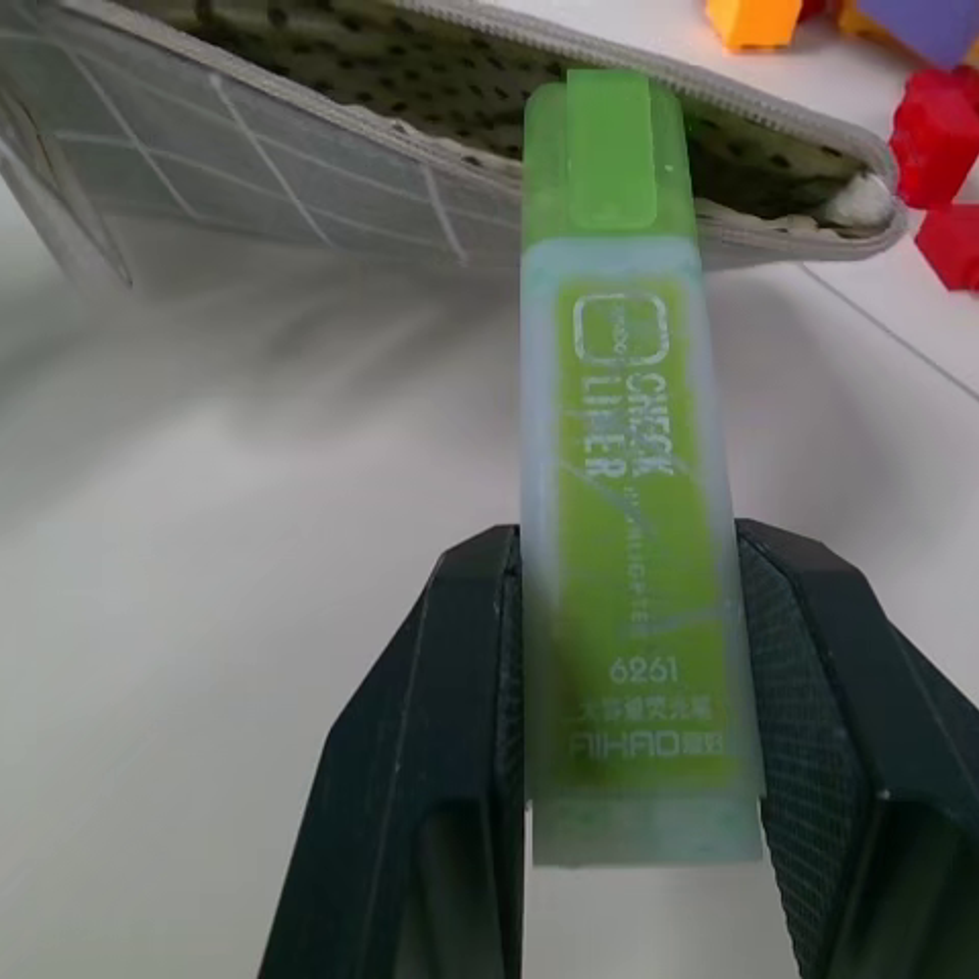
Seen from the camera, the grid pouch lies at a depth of 13.1 cm.
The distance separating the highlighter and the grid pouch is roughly 7.9 cm.
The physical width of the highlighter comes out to 2.3 cm.
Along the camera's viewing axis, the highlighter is 9.3 cm out.
